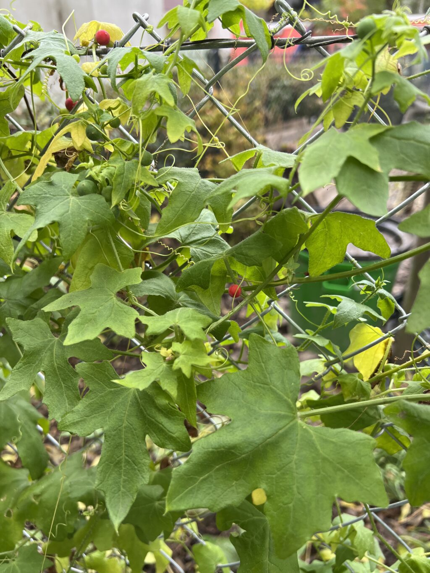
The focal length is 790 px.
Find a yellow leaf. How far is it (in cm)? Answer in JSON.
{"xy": [64, 145], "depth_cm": 50.4}
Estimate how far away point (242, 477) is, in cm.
40.6
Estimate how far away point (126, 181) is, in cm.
45.8
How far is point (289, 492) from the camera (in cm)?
40.0
